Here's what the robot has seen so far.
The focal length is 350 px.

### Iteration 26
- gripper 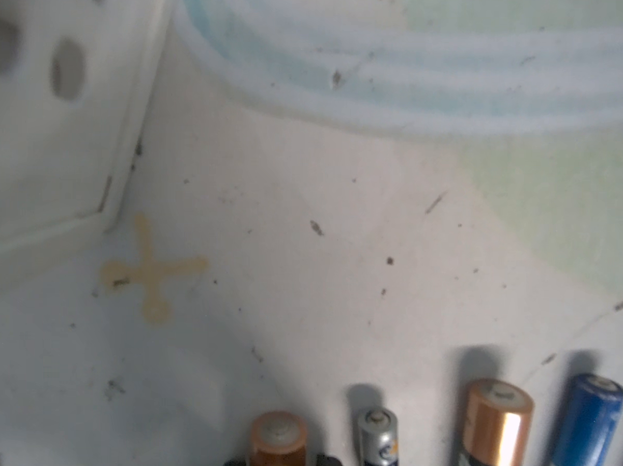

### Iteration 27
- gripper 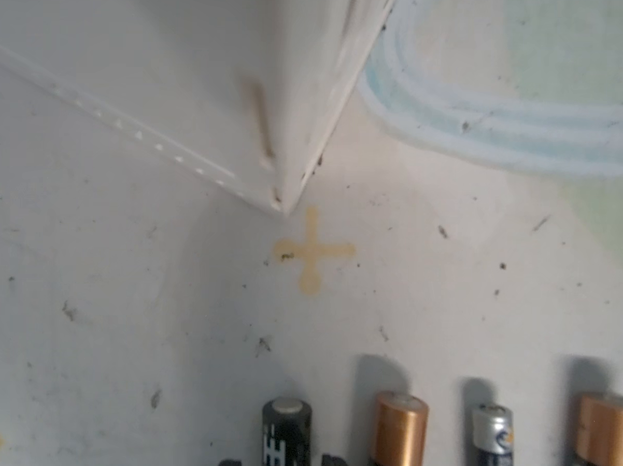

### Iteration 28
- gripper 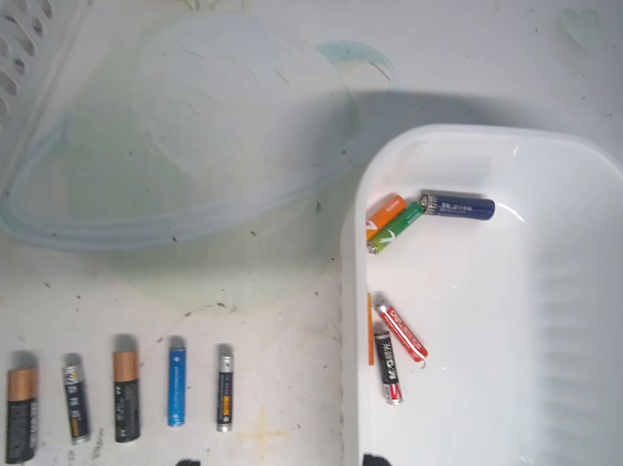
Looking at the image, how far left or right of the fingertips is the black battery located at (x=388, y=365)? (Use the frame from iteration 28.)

6.6 cm to the right.

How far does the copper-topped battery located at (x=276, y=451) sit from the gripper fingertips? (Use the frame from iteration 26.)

1.7 cm.

